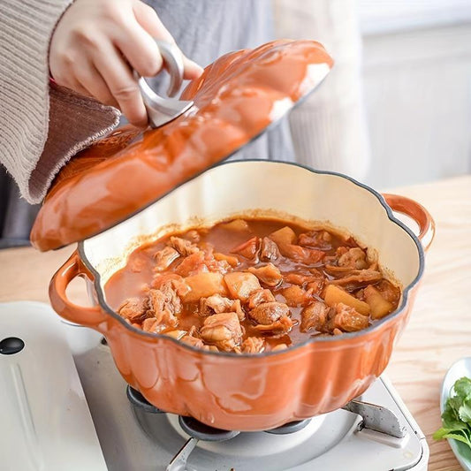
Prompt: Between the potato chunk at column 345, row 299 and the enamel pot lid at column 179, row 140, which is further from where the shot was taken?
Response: The potato chunk

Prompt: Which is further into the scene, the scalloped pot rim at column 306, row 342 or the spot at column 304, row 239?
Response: The spot at column 304, row 239

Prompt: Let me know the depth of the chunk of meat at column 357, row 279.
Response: ~80.7 centimeters

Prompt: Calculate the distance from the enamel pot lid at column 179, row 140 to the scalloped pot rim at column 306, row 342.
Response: ~15.3 centimeters

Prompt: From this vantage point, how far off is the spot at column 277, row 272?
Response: ~82.7 centimeters

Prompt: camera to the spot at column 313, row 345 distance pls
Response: ~67.2 centimeters

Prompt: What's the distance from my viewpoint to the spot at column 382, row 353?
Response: ~70.5 centimeters

